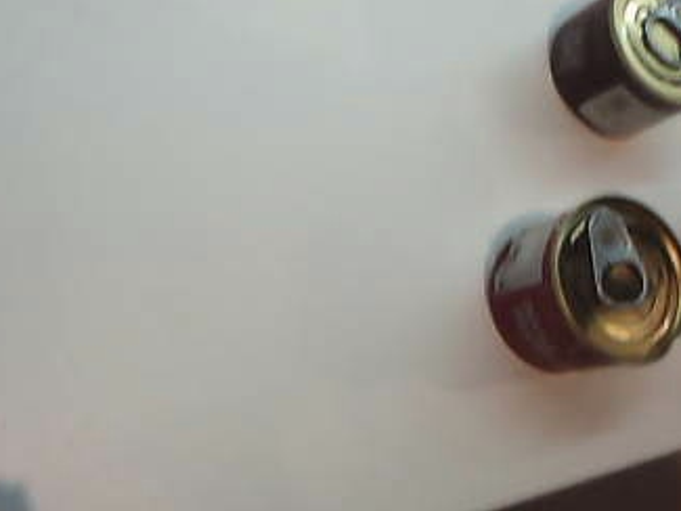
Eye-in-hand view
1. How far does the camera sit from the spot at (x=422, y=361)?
It's roughly 294 mm from the lens.
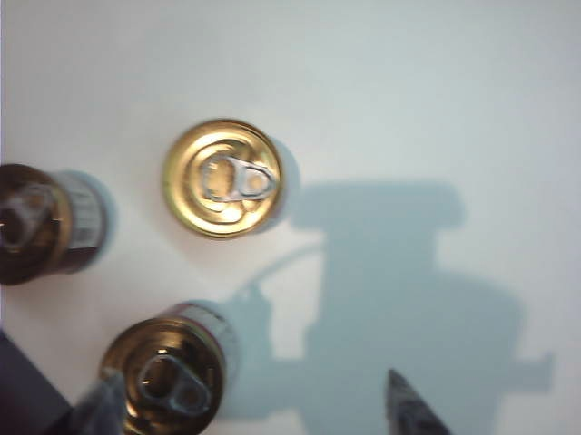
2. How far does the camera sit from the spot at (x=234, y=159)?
It's roughly 185 mm from the lens.
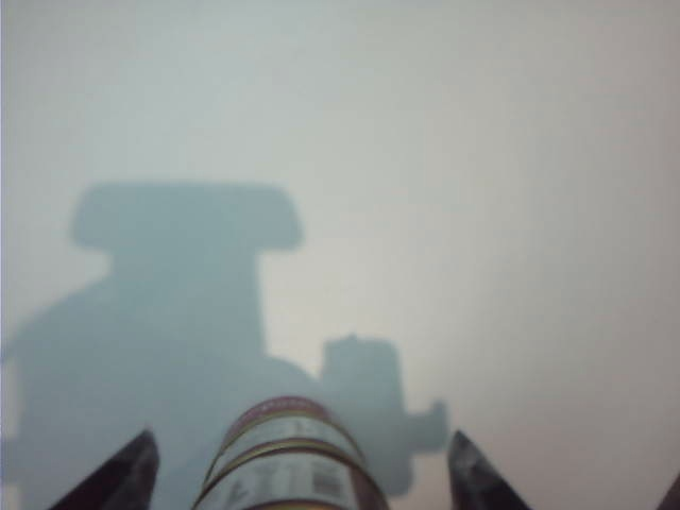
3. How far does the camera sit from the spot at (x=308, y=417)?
It's roughly 158 mm from the lens.
